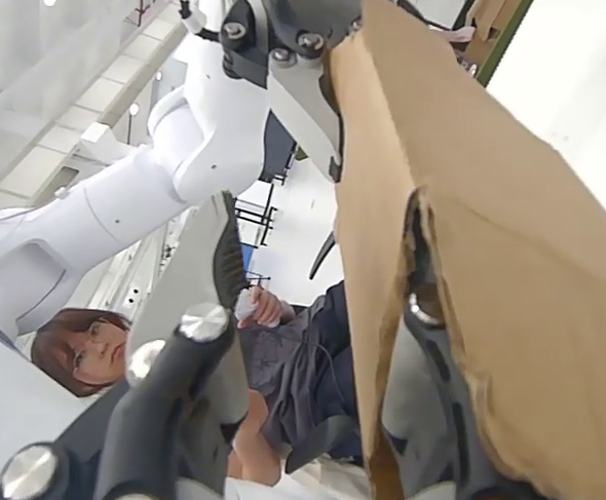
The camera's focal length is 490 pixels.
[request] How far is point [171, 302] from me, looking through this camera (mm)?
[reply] 94 mm
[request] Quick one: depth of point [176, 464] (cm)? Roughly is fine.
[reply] 7 cm
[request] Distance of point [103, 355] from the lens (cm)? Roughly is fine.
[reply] 109 cm
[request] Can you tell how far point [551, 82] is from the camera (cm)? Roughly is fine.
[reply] 47 cm
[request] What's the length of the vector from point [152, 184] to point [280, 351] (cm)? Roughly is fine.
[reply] 66 cm
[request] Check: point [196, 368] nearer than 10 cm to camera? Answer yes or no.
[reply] Yes
